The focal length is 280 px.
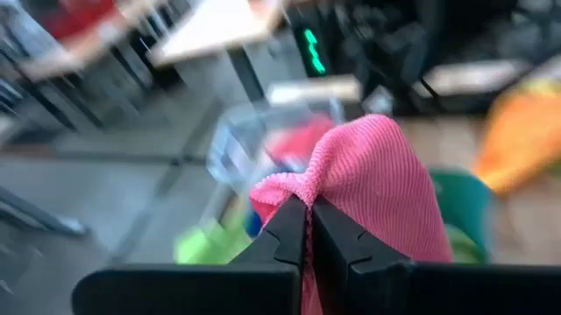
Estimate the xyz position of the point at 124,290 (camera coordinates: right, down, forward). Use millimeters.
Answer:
(-20, 16, 35)

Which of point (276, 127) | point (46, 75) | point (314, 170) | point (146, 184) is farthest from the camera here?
point (46, 75)

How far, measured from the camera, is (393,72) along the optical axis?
32.4 cm

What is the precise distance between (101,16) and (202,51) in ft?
6.350

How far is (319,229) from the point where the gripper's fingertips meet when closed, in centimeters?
2.7

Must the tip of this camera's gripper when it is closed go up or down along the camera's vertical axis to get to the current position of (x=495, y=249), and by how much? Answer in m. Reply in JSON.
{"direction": "down", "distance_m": 0.119}

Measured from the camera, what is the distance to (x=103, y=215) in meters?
2.169

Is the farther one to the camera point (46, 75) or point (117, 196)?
point (46, 75)

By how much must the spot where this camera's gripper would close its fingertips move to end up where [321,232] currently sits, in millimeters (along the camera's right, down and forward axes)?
(1, 2, -29)

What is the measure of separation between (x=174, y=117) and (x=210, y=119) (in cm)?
48.5

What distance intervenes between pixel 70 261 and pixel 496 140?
2471 millimetres

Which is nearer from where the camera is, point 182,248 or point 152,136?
point 182,248

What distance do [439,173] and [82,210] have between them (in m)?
2.671

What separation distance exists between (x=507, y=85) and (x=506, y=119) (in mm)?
80

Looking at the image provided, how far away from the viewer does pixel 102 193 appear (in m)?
2.372

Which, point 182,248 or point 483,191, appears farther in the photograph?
point 182,248

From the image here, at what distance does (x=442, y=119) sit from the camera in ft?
2.068

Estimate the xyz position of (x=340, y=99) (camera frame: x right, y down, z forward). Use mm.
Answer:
(159, -166, 775)

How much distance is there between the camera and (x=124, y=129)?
3.016 m

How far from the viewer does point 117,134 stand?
3.008 m

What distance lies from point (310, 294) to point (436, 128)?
2.077ft

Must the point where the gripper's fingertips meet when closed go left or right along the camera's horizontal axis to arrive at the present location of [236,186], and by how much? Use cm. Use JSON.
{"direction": "left", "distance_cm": 10.1}

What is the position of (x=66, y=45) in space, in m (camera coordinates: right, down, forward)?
(-2.038, -1.078, 2.647)

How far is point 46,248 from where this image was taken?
2.116 meters

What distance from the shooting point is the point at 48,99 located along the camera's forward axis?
10.203 ft

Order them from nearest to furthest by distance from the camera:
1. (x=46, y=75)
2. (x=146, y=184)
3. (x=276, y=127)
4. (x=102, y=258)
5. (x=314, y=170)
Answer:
(x=314, y=170)
(x=276, y=127)
(x=102, y=258)
(x=146, y=184)
(x=46, y=75)

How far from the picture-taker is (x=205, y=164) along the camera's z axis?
221.0 cm
